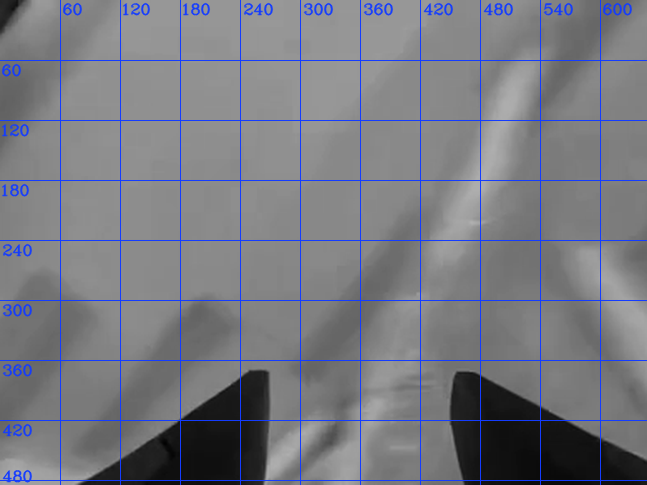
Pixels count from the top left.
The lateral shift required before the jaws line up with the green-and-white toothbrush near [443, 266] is 2.8 centimetres to the right.
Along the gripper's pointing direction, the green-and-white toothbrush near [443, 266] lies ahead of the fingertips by 5.3 centimetres.
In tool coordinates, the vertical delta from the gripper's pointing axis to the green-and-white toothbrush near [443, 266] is 1.0 centimetres up.
